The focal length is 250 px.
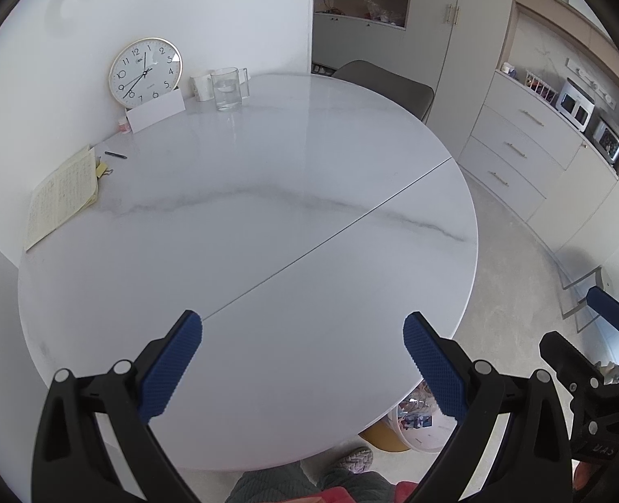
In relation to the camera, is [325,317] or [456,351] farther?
[325,317]

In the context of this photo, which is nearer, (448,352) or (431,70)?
(448,352)

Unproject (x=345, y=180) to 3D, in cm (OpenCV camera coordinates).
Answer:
(7.1, -13.6, 46.7)

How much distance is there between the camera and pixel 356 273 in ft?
1.177

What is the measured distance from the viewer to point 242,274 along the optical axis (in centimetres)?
35.0

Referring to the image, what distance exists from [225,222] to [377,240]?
0.824ft

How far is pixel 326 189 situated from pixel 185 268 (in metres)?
0.279

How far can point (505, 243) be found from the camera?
1.375 meters

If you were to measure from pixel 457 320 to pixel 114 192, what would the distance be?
0.724 metres

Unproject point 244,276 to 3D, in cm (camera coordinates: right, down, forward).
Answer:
(-9.2, 3.5, 34.8)

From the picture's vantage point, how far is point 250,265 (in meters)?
0.358

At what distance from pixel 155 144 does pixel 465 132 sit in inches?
79.95

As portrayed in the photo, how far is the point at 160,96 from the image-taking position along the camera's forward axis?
0.558 meters

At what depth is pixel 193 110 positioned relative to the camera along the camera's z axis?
2.111ft

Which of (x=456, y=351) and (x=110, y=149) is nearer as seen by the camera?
(x=456, y=351)

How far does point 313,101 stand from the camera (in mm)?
672

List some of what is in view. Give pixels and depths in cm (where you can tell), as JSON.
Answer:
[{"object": "grey chair", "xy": [384, 85], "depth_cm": 75.0}, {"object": "open notebook", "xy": [63, 195]}, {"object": "bin", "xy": [412, 424], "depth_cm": 53.9}, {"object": "clock", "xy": [145, 73], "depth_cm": 51.1}, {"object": "glass jug", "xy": [226, 89]}, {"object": "mug", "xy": [201, 87], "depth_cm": 63.9}]

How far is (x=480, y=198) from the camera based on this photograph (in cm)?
160.2
